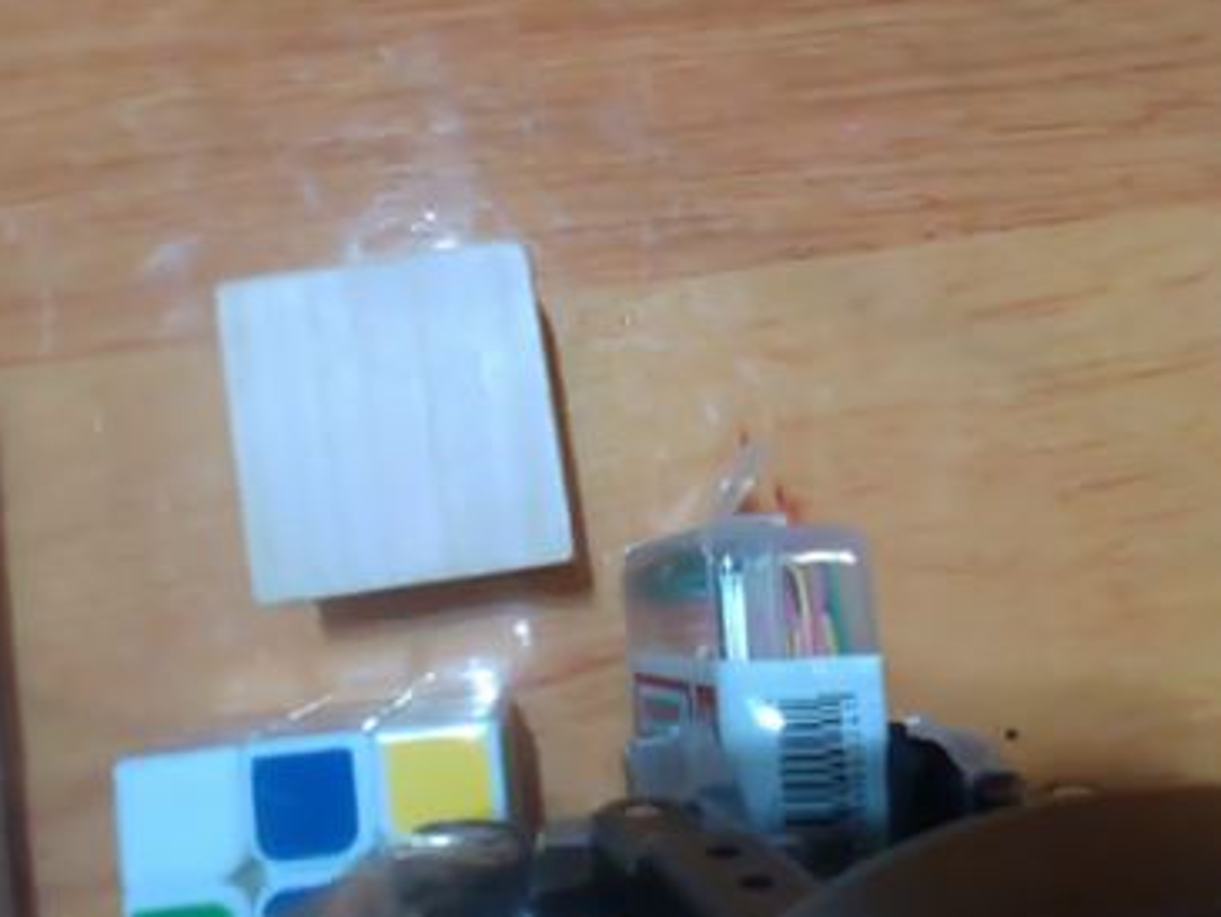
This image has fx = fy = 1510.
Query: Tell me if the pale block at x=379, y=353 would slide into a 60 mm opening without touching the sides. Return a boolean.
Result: true
